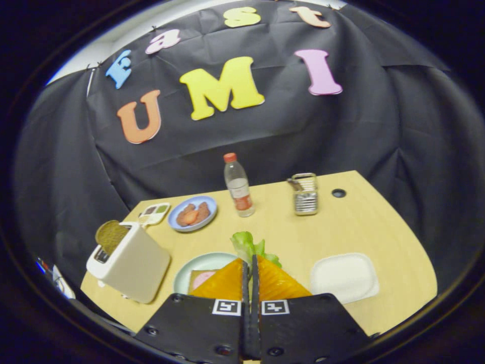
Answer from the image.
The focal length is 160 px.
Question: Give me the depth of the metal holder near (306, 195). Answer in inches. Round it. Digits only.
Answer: 19

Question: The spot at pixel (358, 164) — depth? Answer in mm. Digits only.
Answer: 717

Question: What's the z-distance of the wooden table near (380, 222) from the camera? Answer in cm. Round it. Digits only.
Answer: 32

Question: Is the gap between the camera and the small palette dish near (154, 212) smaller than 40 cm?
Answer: No.

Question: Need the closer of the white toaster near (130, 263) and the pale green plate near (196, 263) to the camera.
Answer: white toaster

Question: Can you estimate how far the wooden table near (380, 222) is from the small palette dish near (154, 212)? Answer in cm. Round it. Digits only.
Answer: 87

